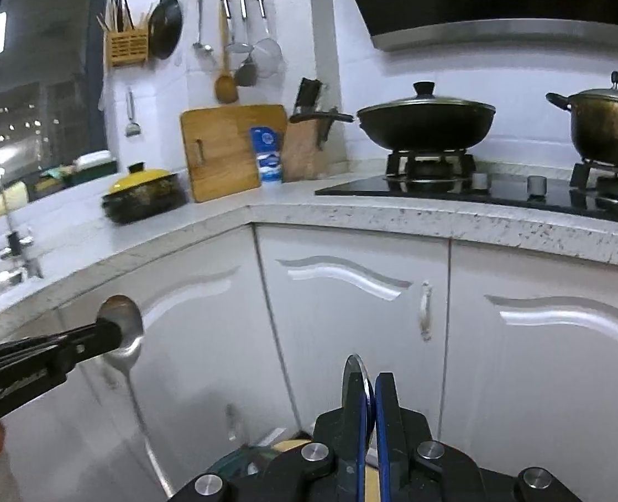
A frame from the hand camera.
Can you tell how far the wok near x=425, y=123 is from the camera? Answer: 63.0 centimetres.
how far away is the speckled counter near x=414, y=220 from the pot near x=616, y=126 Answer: 44.0 centimetres.
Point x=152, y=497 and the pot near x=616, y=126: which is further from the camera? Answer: Point x=152, y=497.
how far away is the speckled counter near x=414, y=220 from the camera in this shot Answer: 48.4 centimetres.
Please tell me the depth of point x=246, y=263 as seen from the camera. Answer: 77.4 centimetres.
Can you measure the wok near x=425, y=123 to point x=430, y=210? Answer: 26.9 centimetres.
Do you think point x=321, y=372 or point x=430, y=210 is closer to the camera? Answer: Point x=430, y=210.
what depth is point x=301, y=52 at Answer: 105.3 centimetres.
